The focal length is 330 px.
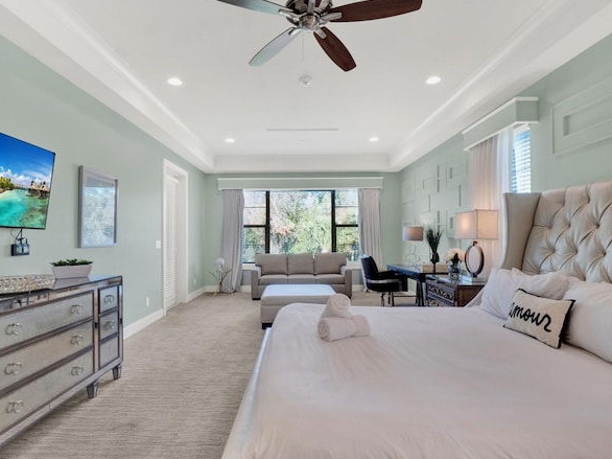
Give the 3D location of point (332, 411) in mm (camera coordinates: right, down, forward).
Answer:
(81, 569, 1021)

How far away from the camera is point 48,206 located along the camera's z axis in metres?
2.55

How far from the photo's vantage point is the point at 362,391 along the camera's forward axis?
114 centimetres

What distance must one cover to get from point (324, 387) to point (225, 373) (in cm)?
191

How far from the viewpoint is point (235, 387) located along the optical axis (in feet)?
8.34

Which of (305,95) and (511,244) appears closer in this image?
(511,244)

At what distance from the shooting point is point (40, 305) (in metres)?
1.82

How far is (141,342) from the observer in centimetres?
359

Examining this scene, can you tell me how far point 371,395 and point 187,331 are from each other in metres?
3.43

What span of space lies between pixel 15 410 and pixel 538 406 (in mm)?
2340

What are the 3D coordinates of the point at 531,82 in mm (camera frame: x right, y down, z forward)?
(1939, -1272, 2893)

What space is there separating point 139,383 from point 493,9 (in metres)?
3.91

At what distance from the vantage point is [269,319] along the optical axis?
415 centimetres

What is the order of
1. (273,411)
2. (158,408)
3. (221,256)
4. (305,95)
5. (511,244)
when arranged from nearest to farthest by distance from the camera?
(273,411) < (158,408) < (511,244) < (305,95) < (221,256)

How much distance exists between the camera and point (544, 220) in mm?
2554

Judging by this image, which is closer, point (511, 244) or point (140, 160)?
point (511, 244)

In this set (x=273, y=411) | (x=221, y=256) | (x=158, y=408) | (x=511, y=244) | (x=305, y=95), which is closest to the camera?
(x=273, y=411)

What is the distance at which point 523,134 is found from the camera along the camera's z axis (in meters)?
3.20

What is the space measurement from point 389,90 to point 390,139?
2016 millimetres

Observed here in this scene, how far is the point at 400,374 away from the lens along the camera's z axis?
4.15ft

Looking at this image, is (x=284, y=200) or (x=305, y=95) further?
(x=284, y=200)

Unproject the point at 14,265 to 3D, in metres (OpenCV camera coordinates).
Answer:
(-2.06, 0.25, 2.22)

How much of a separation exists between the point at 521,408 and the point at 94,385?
268 cm
